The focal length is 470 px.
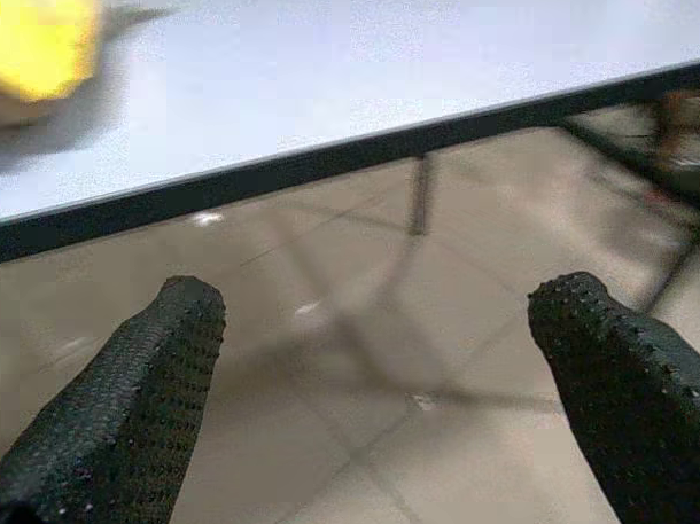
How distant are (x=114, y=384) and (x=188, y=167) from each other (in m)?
0.12

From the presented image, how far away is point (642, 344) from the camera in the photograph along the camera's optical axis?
71 millimetres

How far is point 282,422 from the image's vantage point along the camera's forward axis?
0.83 m

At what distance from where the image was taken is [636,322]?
75 millimetres

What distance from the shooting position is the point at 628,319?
0.250 ft

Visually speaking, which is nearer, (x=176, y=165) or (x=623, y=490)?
(x=623, y=490)

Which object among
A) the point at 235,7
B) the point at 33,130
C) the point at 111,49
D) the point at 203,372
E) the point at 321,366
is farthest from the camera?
the point at 321,366

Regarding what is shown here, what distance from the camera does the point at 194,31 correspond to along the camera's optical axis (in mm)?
261

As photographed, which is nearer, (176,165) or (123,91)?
(176,165)

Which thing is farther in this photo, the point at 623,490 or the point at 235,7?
the point at 235,7

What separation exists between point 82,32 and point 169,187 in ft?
0.23

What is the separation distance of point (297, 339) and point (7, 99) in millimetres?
822

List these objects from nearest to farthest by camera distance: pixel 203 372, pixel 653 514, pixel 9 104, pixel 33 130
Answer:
pixel 653 514 → pixel 203 372 → pixel 9 104 → pixel 33 130

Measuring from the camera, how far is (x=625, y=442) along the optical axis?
71 millimetres

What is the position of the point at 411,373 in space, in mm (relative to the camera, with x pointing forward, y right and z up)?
(898, 118, -214)

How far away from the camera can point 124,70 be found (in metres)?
0.22

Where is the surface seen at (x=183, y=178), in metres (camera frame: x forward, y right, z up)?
(0.163, -0.059, 0.029)

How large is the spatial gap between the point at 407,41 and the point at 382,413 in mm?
708

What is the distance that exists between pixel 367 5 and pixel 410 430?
2.324 ft

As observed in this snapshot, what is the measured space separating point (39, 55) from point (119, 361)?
0.435 feet

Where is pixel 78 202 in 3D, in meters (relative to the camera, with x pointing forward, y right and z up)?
(0.152, -0.089, 0.020)

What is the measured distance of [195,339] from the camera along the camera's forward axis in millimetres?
84

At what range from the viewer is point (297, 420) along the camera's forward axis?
2.727ft
